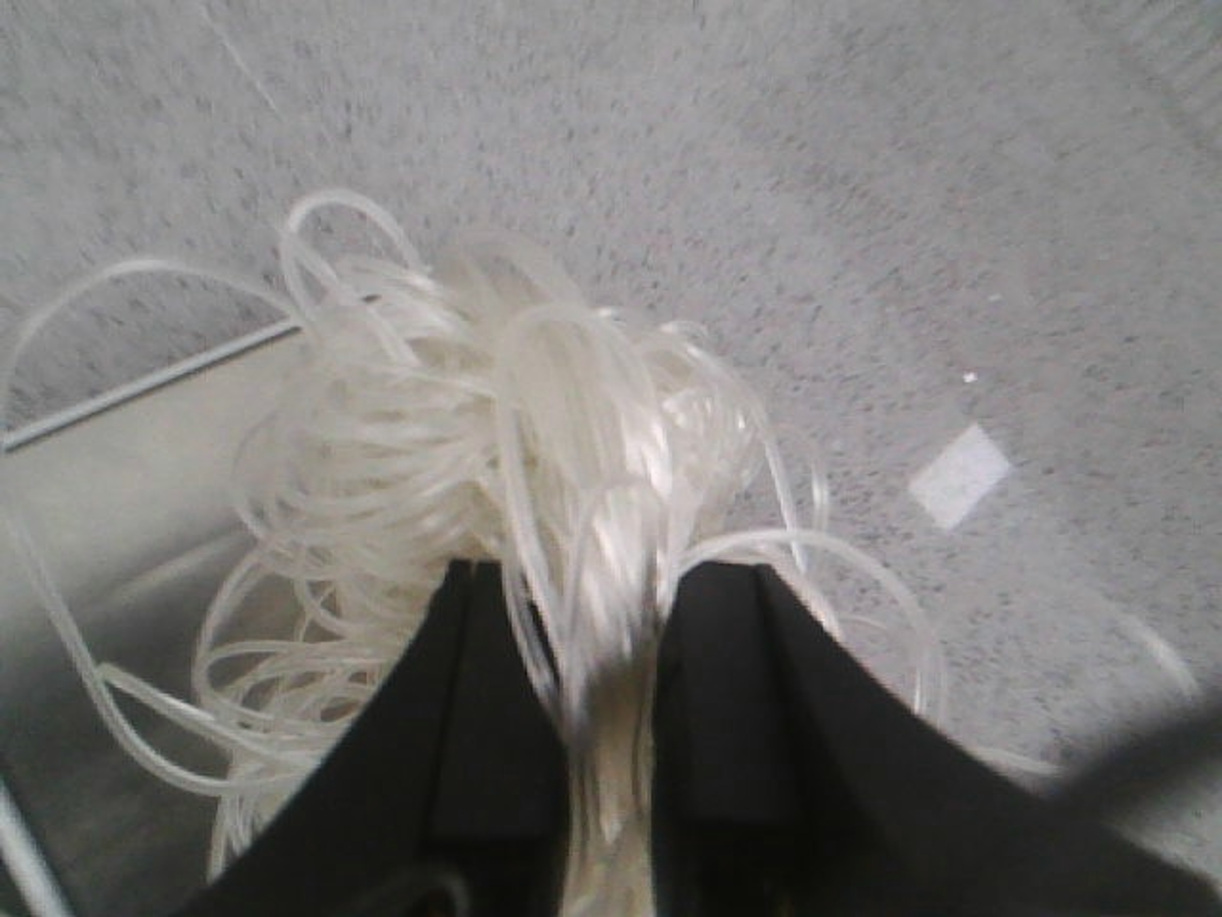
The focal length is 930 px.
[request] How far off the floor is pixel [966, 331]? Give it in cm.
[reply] 0.0 cm
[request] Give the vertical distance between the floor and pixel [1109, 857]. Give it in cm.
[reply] 19.5 cm
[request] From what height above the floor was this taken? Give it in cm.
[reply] 24.9 cm
